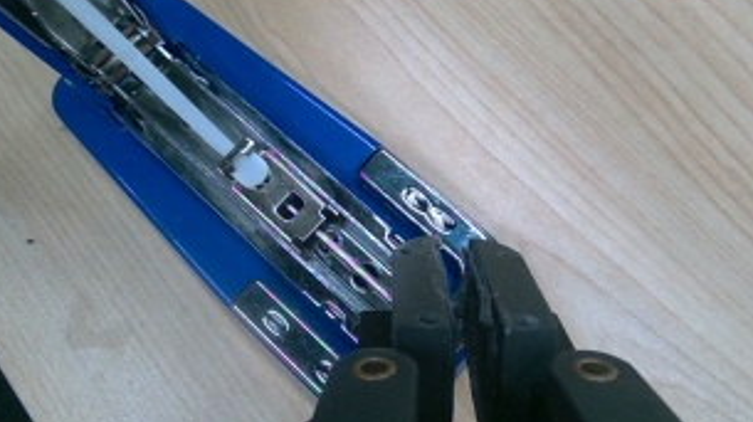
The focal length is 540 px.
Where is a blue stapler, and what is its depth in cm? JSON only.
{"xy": [285, 203], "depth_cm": 13.9}
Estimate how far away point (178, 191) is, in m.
0.14
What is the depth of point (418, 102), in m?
0.15
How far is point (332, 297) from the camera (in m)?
0.13
